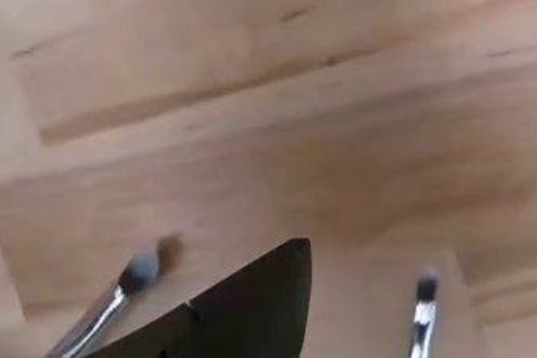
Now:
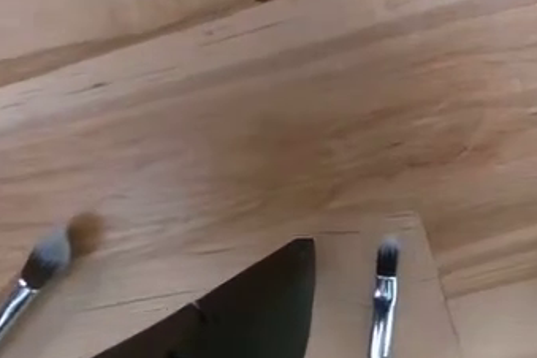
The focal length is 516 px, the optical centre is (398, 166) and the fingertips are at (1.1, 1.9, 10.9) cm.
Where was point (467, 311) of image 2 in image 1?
[500, 338]
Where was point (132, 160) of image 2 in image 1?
[215, 192]
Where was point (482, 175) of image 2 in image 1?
[513, 217]
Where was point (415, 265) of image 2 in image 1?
[452, 294]
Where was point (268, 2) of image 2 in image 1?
[334, 65]
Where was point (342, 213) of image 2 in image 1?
[390, 245]
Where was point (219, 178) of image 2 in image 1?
[287, 210]
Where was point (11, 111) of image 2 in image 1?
[121, 149]
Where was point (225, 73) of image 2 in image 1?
[297, 122]
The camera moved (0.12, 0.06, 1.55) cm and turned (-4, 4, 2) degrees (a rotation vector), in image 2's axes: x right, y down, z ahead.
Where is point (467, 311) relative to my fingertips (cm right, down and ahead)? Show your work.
In image 1: (500, 338)
Lens distortion: small
With the camera's turn undone = (500, 338) rotated by (4, -4, -2) degrees = (466, 294)
Disparity in y = 294 - 311 = -17 px
Pixels from centre = 294 - 166 = 128 px
Depth = (focal length * move down - pixels from centre * move ahead) / disparity = (516 * 0.06 - 128 * 1.55) / (-17) = (30.96 - 198.4) / (-17) = -167.44 / (-17) = 9.8 cm
Right of the camera = (x - centre x) * depth / focal length = (467 - 398) * 9.8 / 516 = 1.3 cm
Down from the camera = (y - centre y) * depth / focal length = (311 - 166) * 9.8 / 516 = 2.8 cm
Offset = (right, down, depth) - fingertips = (1.3, 2.8, 9.8) - (1.1, 1.9, 10.9) = (0.2, 0.9, -1.1) cm
Between the fingers? yes
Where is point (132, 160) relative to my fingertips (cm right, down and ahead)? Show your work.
In image 1: (215, 192)
Lens distortion: small
With the camera's turn undone = (215, 192) rotated by (4, -4, -2) degrees = (174, 163)
Disparity in x = 174 - 132 = 42 px
Pixels from centre = 174 - 398 = -224 px
Depth = (focal length * move right - pixels from centre * move ahead) / disparity = (516 * 0.12 - (-224) * 1.55) / 42 = (61.92 - (-347.2)) / 42 = 409.12 / 42 = 9.7 cm
Right of the camera = (x - centre x) * depth / focal length = (132 - 398) * 9.7 / 516 = -5.0 cm
Down from the camera = (y - centre y) * depth / focal length = (160 - 166) * 9.7 / 516 = -0.1 cm
Offset = (right, down, depth) - fingertips = (-5.0, -0.1, 9.7) - (1.1, 1.9, 10.9) = (-6.1, -2.0, -1.2) cm
Between the fingers? no
